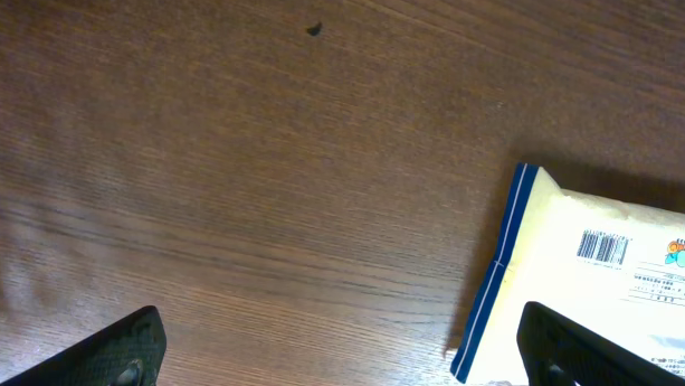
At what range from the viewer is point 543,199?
7.39 inches

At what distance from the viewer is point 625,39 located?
0.673ft

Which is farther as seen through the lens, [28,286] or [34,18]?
[28,286]

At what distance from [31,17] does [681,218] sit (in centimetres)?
35.1

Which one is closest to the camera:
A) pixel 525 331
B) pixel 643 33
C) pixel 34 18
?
pixel 525 331

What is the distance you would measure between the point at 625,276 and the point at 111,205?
0.29 m

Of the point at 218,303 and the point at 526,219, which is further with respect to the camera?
the point at 218,303

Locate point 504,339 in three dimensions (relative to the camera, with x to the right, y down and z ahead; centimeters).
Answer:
(9.5, 8.6, 21.0)

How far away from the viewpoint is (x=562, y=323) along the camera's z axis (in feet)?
0.26

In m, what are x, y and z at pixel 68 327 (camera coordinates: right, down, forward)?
(-0.162, 0.079, 0.212)

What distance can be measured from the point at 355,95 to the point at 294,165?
0.05 m

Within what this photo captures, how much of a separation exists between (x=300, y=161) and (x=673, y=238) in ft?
0.67

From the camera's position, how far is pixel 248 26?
0.622 feet

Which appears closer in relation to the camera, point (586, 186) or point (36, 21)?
point (36, 21)

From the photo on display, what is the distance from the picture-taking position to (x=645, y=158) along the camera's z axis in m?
0.22

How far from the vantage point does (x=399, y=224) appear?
215 mm

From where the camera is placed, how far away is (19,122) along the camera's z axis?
7.47 inches

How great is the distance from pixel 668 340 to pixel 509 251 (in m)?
0.11

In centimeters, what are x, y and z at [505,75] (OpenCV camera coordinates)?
(9.2, -6.6, 20.4)

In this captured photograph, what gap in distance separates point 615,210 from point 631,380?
0.16m

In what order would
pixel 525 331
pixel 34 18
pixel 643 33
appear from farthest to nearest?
1. pixel 643 33
2. pixel 34 18
3. pixel 525 331

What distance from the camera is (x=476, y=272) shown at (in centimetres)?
22.5

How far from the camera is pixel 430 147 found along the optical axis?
208mm
